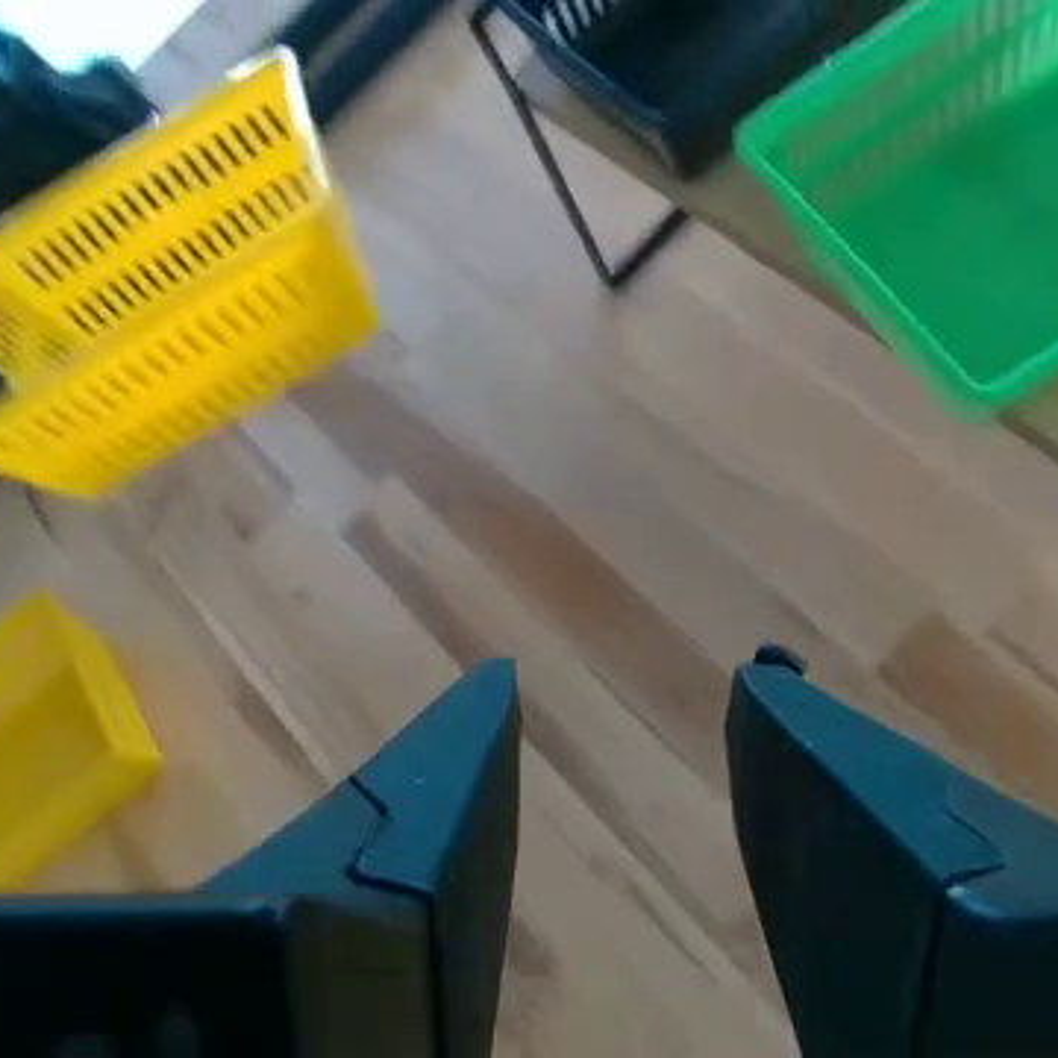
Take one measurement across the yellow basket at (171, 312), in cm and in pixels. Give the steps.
Physical size ≈ 10.4 cm
Opposite edges: (61, 183), (215, 427)
Size in the image = √((215 - 61)² + (427 - 183)²) = 289 px
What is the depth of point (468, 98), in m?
0.588
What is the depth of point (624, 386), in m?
0.496
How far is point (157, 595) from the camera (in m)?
0.541
